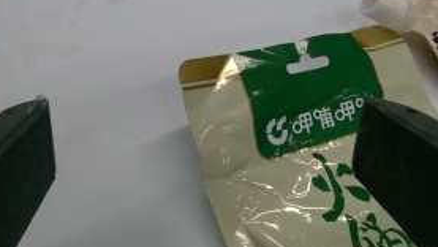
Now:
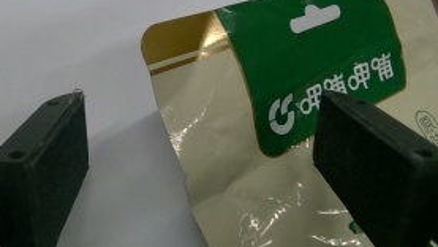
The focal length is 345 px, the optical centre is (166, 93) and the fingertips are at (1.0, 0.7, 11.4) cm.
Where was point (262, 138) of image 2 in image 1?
[261, 145]
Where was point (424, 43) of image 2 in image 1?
[405, 90]
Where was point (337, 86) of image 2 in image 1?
[325, 116]
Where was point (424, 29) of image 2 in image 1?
[406, 79]
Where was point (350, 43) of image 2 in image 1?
[337, 85]
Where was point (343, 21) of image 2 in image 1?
[332, 68]
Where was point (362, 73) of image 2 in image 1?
[348, 108]
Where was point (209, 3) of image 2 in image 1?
[229, 50]
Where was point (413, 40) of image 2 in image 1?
[394, 87]
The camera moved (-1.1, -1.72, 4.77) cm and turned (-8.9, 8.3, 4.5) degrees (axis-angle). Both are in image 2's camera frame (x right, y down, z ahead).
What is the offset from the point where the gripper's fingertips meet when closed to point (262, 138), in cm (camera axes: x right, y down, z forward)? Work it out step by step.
In image 1: (261, 145)
Lens distortion: small
With the camera's turn undone = (261, 145) rotated by (8.9, -8.3, -4.5) degrees = (210, 85)
Parallax in y = 85 − 138 = -53 px
Pixels from centre = 85 − 93 = -8 px
Depth = (focal length × move down − pixels from centre × move ahead) ÷ parallax = (345 × (-1.72) − (-8) × 4.77) ÷ (-53) = (-593.4 − (-38.16)) ÷ (-53) = -555.24 ÷ (-53) = 10.5 cm
Right of the camera = (x − centre x) × depth ÷ focal length = (262 − 166) × 10.5 ÷ 345 = 2.9 cm
Down from the camera = (y − centre y) × depth ÷ focal length = (138 − 93) × 10.5 ÷ 345 = 1.4 cm
From the fingertips = (right, down, depth) − fingertips = (2.9, 1.4, 10.5) − (1.0, 0.7, 11.4) = (1.9, 0.7, -0.9) cm
Between the fingers? yes
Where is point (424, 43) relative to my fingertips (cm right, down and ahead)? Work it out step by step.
In image 1: (405, 90)
Lens distortion: small
With the camera's turn undone = (405, 90) rotated by (8.9, -8.3, -4.5) degrees = (338, 23)
Parallax in x = 338 − 424 = -86 px
Pixels from centre = 338 − 166 = 172 px
Depth = (focal length × move right − pixels from centre × move ahead) ÷ parallax = (345 × (-1.1) − 172 × 4.77) ÷ (-86) = (-379.5 − 820.44) ÷ (-86) = -1199.94 ÷ (-86) = 14.0 cm
Right of the camera = (x − centre x) × depth ÷ focal length = (424 − 166) × 14.0 ÷ 345 = 10.5 cm
Down from the camera = (y − centre y) × depth ÷ focal length = (43 − 93) × 14.0 ÷ 345 = -2.0 cm
From the fingertips = (right, down, depth) − fingertips = (10.5, -2.0, 14.0) − (1.0, 0.7, 11.4) = (9.5, -2.7, 2.6) cm
Between the fingers? no
